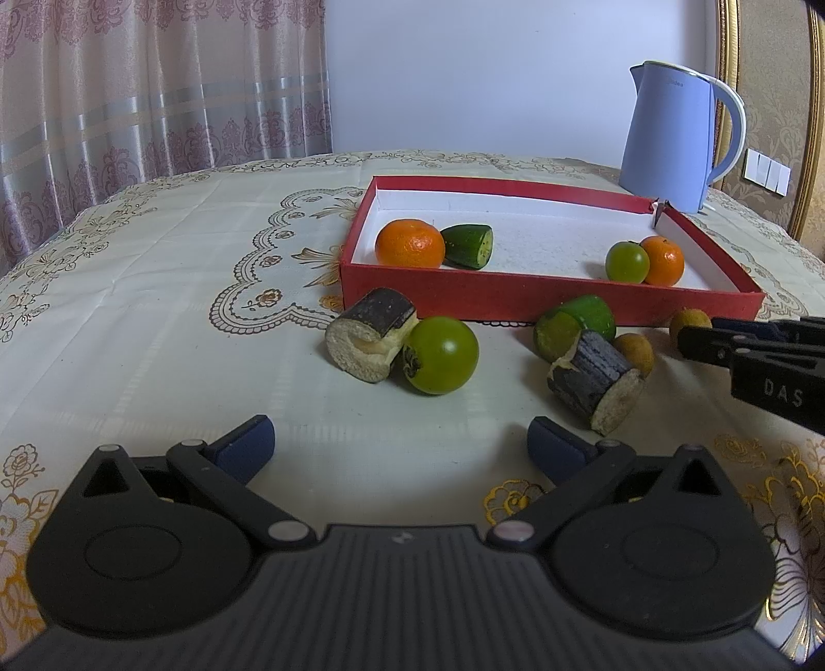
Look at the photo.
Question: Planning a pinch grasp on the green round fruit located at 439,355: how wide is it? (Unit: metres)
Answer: 0.03

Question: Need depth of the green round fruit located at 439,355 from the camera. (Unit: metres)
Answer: 0.16

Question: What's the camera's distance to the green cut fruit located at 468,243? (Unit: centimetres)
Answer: 24

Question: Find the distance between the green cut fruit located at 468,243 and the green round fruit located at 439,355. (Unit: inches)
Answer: 4

